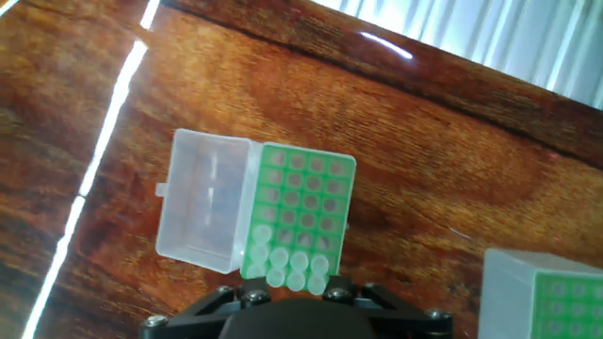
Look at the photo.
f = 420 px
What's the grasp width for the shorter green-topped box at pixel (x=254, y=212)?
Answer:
Best guess: 111 millimetres.
